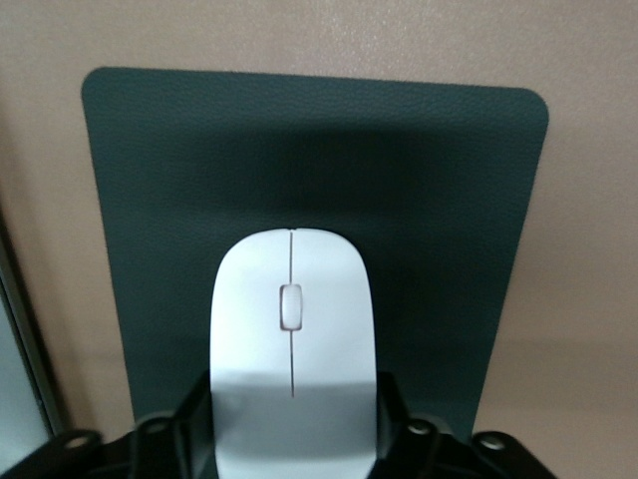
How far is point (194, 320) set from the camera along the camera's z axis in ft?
0.55

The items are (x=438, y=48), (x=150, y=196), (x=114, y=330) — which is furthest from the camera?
(x=114, y=330)

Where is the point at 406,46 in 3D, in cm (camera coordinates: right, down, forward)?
(2.7, -6.4, 12.5)

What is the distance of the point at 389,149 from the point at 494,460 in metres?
0.10

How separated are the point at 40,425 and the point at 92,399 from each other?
0.077 feet

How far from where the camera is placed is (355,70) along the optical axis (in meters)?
0.13

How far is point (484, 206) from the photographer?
0.463 ft

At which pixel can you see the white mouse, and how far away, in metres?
(291, 330), 0.138 metres

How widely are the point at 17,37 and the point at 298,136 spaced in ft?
0.33

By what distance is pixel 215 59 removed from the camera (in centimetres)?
13.0

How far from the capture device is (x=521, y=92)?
5.00 inches

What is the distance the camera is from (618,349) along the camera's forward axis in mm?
159

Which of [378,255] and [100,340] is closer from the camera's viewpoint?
[378,255]

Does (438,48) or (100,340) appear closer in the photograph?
(438,48)

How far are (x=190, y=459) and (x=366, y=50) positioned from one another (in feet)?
0.47

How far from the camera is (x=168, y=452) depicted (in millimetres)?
100

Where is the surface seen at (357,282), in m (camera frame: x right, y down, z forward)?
(0.013, 0.014, 0.142)

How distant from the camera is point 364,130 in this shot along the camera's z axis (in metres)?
0.13
